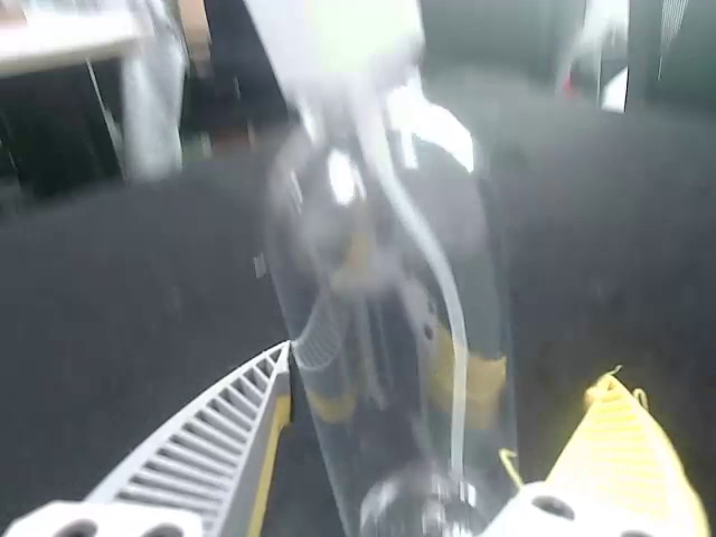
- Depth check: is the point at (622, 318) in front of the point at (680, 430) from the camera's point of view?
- no
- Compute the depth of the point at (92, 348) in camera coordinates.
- 20.8 centimetres
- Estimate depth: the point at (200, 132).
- 166.5 centimetres
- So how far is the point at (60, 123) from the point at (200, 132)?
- 55.4 centimetres
